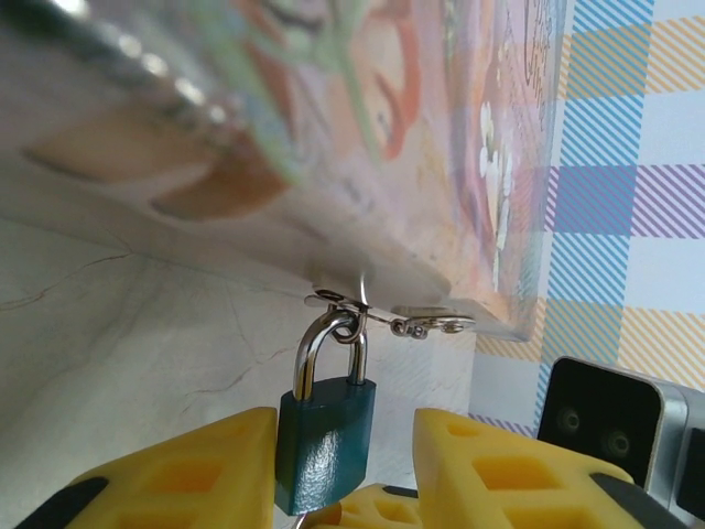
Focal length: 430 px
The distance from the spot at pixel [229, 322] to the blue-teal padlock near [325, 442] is 6.5 cm.
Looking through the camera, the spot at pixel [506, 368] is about 59.5 cm away.
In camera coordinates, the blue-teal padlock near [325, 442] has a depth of 9.1 cm.
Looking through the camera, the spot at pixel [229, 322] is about 14.2 cm away.
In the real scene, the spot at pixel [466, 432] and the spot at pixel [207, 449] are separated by 4.5 cm, point to point.
